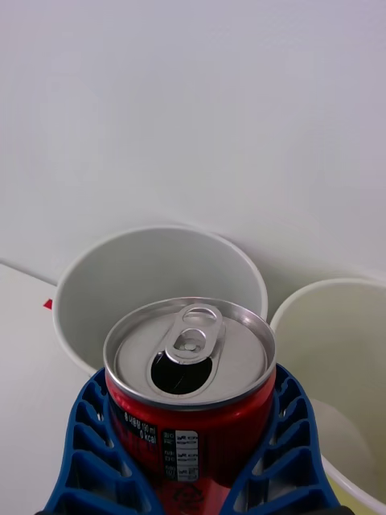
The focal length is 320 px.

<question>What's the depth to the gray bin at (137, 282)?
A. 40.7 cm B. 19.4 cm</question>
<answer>A</answer>
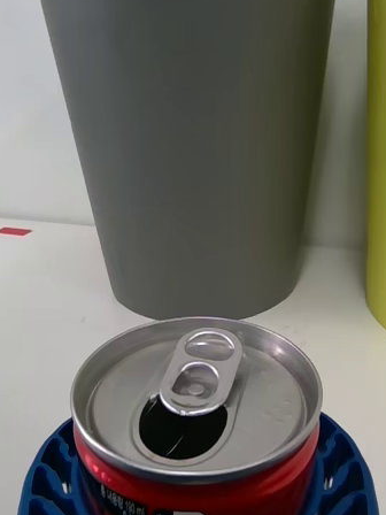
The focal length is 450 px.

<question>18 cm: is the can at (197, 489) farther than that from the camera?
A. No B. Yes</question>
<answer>A</answer>
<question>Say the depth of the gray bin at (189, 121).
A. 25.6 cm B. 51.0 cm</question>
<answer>A</answer>
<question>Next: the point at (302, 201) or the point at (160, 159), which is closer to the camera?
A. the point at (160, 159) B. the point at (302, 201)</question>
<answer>A</answer>
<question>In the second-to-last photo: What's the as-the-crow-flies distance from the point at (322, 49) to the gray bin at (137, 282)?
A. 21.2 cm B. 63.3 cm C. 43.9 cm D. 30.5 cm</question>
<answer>D</answer>
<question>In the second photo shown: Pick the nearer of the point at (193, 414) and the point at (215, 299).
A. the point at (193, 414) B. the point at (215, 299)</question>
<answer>A</answer>
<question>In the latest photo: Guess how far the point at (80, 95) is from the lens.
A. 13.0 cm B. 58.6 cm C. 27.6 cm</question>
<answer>C</answer>
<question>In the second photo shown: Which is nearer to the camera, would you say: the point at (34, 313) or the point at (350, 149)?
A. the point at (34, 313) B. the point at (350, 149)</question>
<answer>A</answer>
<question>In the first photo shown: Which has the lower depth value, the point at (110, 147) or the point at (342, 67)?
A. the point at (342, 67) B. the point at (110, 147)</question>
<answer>A</answer>
